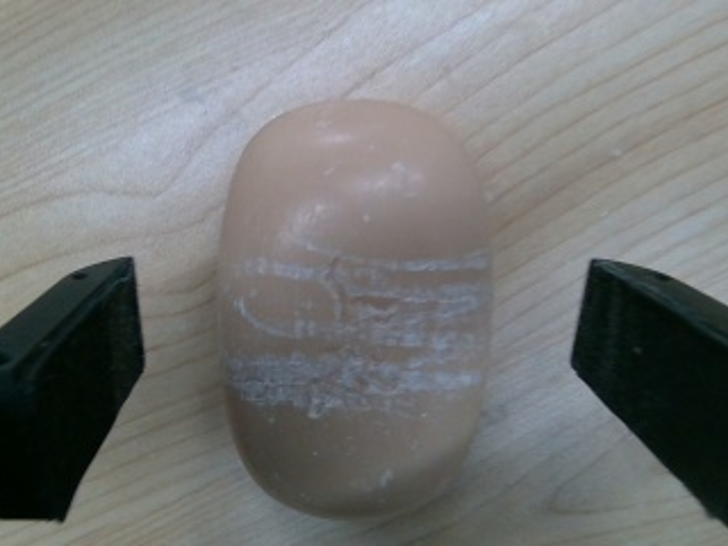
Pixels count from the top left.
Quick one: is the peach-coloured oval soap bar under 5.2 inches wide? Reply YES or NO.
YES

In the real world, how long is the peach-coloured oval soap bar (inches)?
I'd say 3.4 inches.

